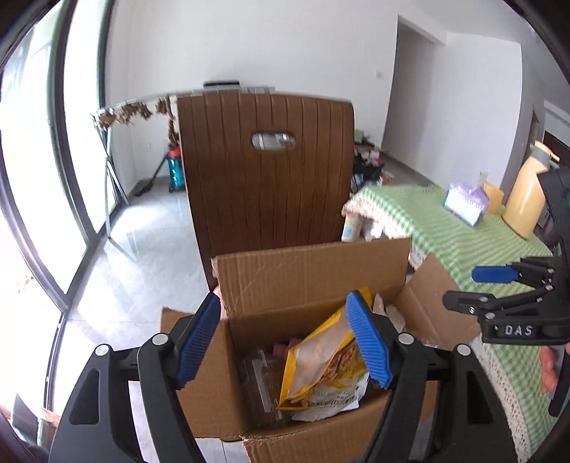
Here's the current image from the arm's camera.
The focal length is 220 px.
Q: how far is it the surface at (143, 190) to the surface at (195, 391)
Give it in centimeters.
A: Roughly 234.9 centimeters.
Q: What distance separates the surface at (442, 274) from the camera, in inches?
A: Roughly 9.9 inches.
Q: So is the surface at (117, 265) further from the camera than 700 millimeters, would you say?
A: Yes.
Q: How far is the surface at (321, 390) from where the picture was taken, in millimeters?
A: Roughly 258 millimeters.
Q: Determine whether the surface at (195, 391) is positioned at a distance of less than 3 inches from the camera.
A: No.
